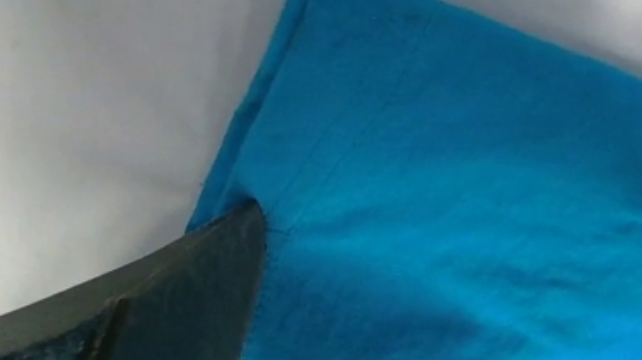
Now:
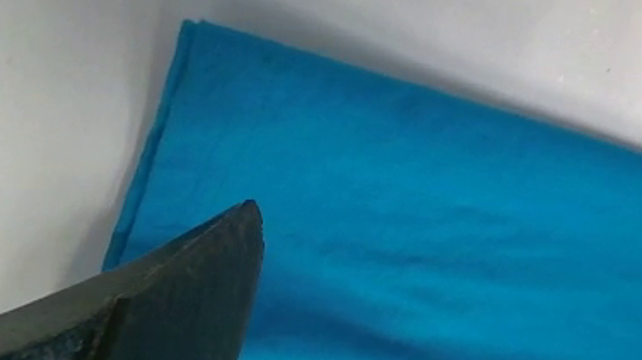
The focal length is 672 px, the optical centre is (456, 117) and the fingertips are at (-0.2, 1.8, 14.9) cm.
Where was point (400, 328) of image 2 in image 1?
out of view
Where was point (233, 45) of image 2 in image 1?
out of view
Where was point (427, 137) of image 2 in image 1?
[603, 133]
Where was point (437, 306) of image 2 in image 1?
[574, 338]
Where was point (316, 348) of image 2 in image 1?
out of view
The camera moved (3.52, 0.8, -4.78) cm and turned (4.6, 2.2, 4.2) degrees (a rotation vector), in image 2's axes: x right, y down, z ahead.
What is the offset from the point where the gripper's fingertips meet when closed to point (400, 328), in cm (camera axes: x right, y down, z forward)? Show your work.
Match in image 1: out of view, so can't triangulate
Estimated depth ≈ 21.9 cm
Right of the camera = (x − centre x) × depth / focal length = (400 − 456) × 21.9 / 672 = -1.8 cm
Down from the camera = (y − centre y) × depth / focal length = (328 − 117) × 21.9 / 672 = 6.9 cm
Offset = (right, down, depth) − fingertips = (-1.8, 6.9, 21.9) − (-0.2, 1.8, 14.9) = (-1.6, 5.1, 7.0) cm
Would the fingertips close on that exact spot? no
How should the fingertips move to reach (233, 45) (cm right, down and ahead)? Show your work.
Match in image 1: out of view, so can't triangulate
Estimated depth ≈ 17.3 cm
Right of the camera = (x − centre x) × depth / focal length = (233 − 456) × 17.3 / 672 = -5.7 cm
Down from the camera = (y − centre y) × depth / focal length = (45 − 117) × 17.3 / 672 = -1.9 cm
Offset = (right, down, depth) − fingertips = (-5.7, -1.9, 17.3) − (-0.2, 1.8, 14.9) = (-5.5, -3.7, 2.4) cm
Would the fingertips close on that exact spot? no
